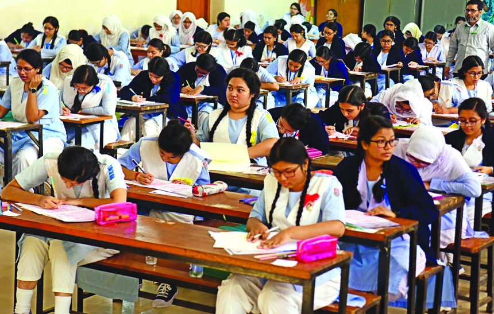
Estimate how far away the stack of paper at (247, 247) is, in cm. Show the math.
Edge pixels: (213, 243), (296, 243)
Actual span ≈ 29.4 cm
Apparent span = 296 − 213 = 83 px
Focal length ≈ 790 px
Distance from the camera = focal length × actual span / apparent span = 790 × 29.4 / 83 = 279.8 cm
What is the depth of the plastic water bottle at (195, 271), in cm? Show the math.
Edge pixels: (189, 271), (203, 271)
Actual span ≈ 6.0 cm
Apparent span = 203 − 189 = 14 px
Distance from the camera = focal length × actual span / apparent span = 790 × 6.0 / 14 = 338.6 cm
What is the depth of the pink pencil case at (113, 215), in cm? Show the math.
Edge pixels: (94, 216), (137, 210)
Actual span ≈ 16.7 cm
Apparent span = √((137 − 94)² + (216 − 210)²) = 43 px
Distance from the camera = focal length × actual span / apparent span = 790 × 16.7 / 43 = 306.8 cm
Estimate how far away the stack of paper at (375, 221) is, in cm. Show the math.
Edge pixels: (344, 217), (399, 225)
Actual span ≈ 22.1 cm
Apparent span = √((399 − 344)² + (225 − 217)²) = 56 px
Distance from the camera = focal length × actual span / apparent span = 790 × 22.1 / 56 = 311.8 cm
